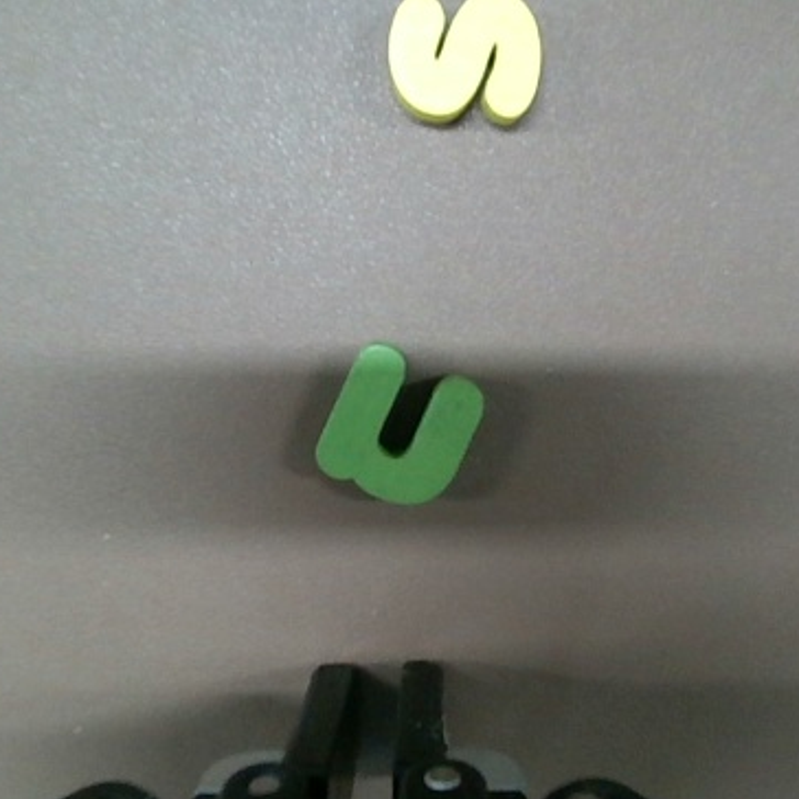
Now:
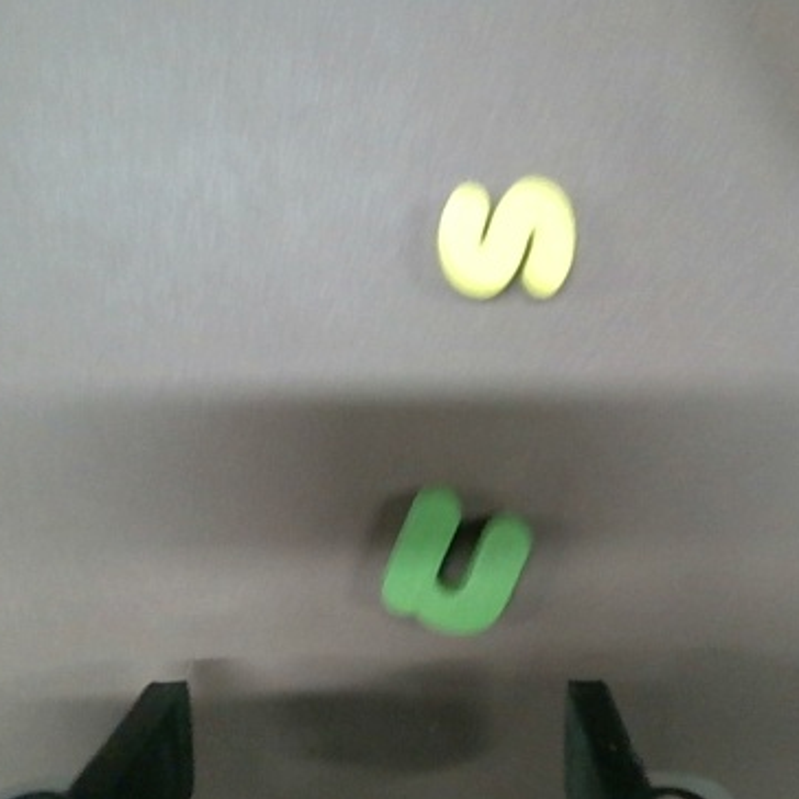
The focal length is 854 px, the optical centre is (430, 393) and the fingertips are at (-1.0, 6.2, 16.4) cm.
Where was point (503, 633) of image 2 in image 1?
[455, 511]
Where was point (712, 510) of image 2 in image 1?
[692, 381]
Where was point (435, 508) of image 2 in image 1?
[378, 365]
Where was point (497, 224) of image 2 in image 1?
[453, 39]
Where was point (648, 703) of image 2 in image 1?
[610, 602]
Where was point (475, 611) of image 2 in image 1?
[422, 477]
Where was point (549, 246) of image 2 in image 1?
[512, 67]
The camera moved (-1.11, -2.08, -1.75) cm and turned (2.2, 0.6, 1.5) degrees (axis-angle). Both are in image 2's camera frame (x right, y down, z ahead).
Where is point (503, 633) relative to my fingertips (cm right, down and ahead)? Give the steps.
Match in image 1: (455, 511)
Lens distortion: small
With the camera's turn undone = (455, 511) rotated by (-2.2, -0.6, -1.5) degrees = (450, 544)
Disparity in y = 544 − 633 = -89 px
Pixels from centre = 544 − 393 = 151 px
Depth = (focal length × move down − pixels from centre × move ahead) / disparity = (854 × (-2.08) − 151 × (-1.75)) / (-89) = (-1776.32 − (-264.25)) / (-89) = -1512.07 / (-89) = 17.0 cm
Right of the camera = (x − centre x) × depth / focal length = (503 − 430) × 17.0 / 854 = 1.5 cm
Down from the camera = (y − centre y) × depth / focal length = (633 − 393) × 17.0 / 854 = 4.8 cm
Offset = (right, down, depth) − fingertips = (1.5, 4.8, 17.0) − (-1.0, 6.2, 16.4) = (2.5, -1.4, 0.6) cm
Is that point where the fingertips would close? maybe
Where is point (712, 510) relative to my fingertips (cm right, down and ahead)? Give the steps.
Match in image 1: (692, 381)
Lens distortion: small
With the camera's turn undone = (692, 381) rotated by (-2.2, -0.6, -1.5) degrees = (682, 407)
Disparity in y = 407 − 510 = -103 px
Pixels from centre = 407 − 393 = 14 px
Depth = (focal length × move down − pixels from centre × move ahead) / disparity = (854 × (-2.08) − 14 × (-1.75)) / (-103) = (-1776.32 − (-24.5)) / (-103) = -1751.82 / (-103) = 17.0 cm
Right of the camera = (x − centre x) × depth / focal length = (712 − 430) × 17.0 / 854 = 5.6 cm
Down from the camera = (y − centre y) × depth / focal length = (510 − 393) × 17.0 / 854 = 2.3 cm
Offset = (right, down, depth) − fingertips = (5.6, 2.3, 17.0) − (-1.0, 6.2, 16.4) = (6.6, -3.9, 0.6) cm
Is that point where the fingertips would close? no
